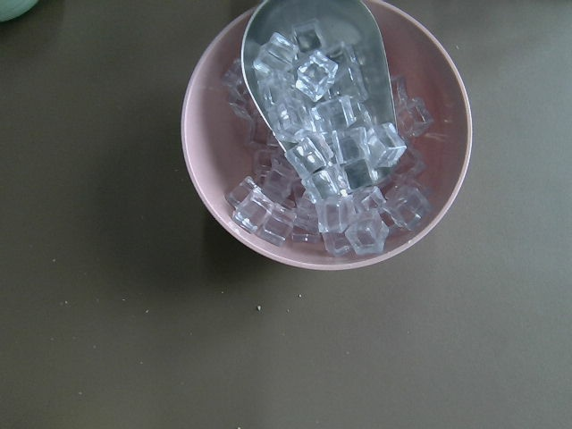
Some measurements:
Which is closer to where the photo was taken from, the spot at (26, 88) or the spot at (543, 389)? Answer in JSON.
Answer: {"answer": "spot at (543, 389)"}
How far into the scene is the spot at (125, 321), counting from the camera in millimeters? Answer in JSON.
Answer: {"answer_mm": 392}
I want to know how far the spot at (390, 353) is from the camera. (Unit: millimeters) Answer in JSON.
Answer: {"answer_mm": 372}
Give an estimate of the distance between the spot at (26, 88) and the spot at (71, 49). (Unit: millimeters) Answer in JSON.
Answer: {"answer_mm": 66}
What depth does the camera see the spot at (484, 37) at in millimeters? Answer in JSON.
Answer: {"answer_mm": 444}
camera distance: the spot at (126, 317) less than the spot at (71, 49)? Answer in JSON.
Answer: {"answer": true}
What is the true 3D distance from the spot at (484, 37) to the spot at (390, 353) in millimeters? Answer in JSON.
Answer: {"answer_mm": 345}
